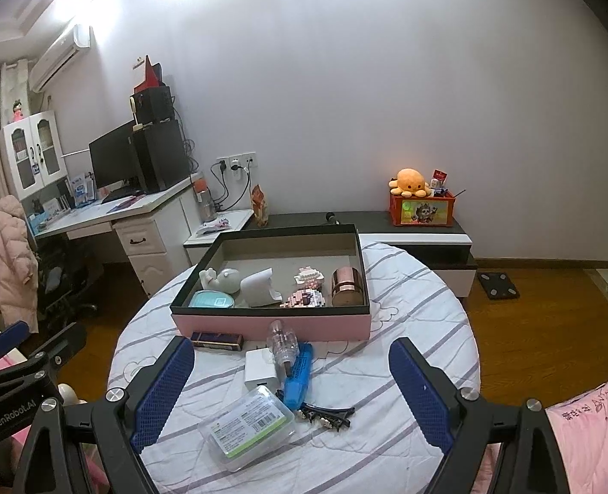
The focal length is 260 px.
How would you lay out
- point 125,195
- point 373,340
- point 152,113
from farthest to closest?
1. point 125,195
2. point 152,113
3. point 373,340

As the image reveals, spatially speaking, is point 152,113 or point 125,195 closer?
point 152,113

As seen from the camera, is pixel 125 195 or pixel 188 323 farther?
pixel 125 195

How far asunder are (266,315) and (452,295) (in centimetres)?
29.8

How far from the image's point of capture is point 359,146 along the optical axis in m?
1.325

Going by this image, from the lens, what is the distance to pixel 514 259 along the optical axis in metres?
1.443

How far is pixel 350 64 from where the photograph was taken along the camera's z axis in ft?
3.644

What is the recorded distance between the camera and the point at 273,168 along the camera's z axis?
1.444 m

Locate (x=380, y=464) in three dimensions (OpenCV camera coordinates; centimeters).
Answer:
(7.6, 20.0, 17.8)

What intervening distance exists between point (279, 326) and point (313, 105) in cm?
126.6

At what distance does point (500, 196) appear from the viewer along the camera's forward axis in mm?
1289

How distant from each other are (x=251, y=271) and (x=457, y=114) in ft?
4.505

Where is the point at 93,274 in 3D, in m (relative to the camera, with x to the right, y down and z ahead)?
(-1.966, 0.210, 1.903)

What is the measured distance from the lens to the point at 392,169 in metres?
1.355

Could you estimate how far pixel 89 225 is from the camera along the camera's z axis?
1.140 metres

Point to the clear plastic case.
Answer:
(252,425)

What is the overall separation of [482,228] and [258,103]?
59.73 inches

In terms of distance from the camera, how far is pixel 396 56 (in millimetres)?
1048
